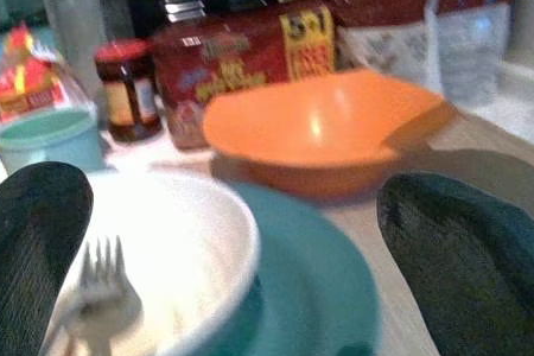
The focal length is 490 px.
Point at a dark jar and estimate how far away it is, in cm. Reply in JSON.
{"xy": [125, 59], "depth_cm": 50.1}
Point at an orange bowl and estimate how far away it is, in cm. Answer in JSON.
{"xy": [325, 137], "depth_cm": 42.8}
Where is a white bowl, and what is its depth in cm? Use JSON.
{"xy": [188, 231], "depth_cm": 25.6}
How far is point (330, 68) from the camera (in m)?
0.471
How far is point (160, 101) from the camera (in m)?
0.528
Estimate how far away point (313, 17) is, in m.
0.456
